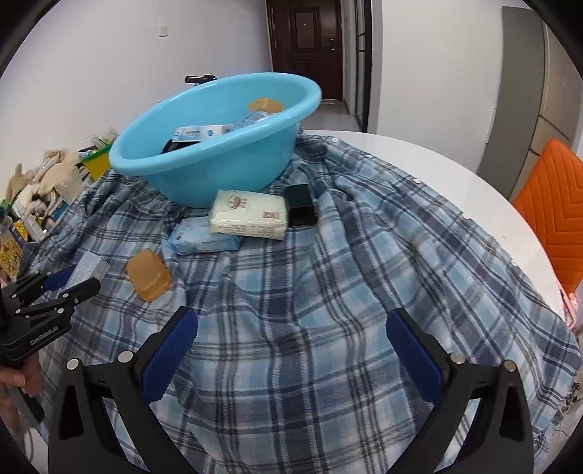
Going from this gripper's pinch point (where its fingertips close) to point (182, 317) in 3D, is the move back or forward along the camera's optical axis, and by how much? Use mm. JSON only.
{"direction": "back", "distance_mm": 38}

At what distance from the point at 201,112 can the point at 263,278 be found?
34.6cm

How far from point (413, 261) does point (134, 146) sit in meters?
0.395

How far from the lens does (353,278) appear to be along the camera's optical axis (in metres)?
0.194

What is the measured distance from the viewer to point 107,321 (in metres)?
0.175

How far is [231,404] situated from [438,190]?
1.256ft

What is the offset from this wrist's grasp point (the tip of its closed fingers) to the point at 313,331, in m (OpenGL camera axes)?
(0.016, -0.026, -0.023)

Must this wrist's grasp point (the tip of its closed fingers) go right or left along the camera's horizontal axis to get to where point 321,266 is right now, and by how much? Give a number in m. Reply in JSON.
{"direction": "right", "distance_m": 0.025}

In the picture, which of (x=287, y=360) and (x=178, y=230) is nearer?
(x=287, y=360)

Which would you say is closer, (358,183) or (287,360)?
(287,360)

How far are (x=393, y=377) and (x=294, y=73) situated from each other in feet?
13.961

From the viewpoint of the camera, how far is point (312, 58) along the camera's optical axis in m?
2.804

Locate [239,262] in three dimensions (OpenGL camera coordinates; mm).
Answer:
(-50, -18, -221)

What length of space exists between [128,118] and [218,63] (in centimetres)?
118.6

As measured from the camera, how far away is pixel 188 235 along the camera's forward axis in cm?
22.1

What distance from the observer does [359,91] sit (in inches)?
91.59

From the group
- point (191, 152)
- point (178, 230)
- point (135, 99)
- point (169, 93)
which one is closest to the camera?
point (191, 152)

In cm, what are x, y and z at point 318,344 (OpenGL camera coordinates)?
(2.0, -7.0, -14.7)

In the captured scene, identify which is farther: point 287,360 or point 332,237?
point 332,237

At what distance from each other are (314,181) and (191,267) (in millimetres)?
177

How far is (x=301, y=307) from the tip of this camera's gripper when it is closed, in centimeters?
5.3

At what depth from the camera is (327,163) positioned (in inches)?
12.83

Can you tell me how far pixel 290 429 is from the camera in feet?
0.388

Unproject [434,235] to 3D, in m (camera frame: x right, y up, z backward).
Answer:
(0.172, 0.010, -0.226)

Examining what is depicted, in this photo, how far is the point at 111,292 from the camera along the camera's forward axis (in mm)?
202

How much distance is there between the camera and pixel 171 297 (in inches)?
7.49

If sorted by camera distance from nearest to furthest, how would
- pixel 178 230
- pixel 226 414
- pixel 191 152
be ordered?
pixel 226 414
pixel 191 152
pixel 178 230
